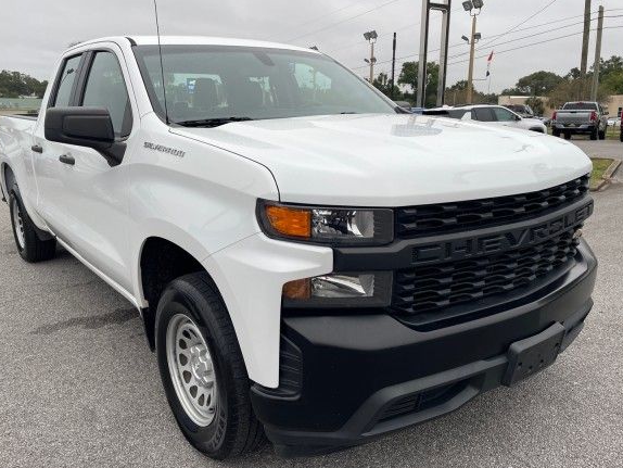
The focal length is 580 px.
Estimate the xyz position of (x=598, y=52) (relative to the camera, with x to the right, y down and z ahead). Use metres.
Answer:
(17.53, -11.06, 35.74)

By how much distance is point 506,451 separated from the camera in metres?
2.61

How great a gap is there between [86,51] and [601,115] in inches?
1204

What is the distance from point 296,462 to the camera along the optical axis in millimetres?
2554

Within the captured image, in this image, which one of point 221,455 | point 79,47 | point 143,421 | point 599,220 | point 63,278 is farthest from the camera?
point 599,220

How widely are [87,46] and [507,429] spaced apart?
11.4 ft

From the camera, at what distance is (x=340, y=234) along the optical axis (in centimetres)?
194

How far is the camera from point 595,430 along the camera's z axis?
276 centimetres

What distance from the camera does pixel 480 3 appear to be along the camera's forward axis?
3356 centimetres

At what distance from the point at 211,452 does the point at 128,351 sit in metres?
1.45

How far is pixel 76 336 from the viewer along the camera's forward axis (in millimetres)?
3925

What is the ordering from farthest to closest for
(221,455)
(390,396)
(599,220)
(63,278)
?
(599,220), (63,278), (221,455), (390,396)

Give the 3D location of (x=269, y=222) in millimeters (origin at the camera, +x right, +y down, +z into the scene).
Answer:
(-142, -41, 1975)

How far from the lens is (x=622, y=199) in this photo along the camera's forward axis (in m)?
9.01

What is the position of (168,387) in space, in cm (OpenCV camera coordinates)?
(-68, 73, 274)

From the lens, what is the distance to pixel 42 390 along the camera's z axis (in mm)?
3172

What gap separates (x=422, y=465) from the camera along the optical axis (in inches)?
99.0

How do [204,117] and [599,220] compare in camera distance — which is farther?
[599,220]

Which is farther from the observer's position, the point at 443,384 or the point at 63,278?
the point at 63,278

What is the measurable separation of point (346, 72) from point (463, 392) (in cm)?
265

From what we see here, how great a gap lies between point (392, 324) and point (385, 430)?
0.38 meters

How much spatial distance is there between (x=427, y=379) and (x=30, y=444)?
188 centimetres
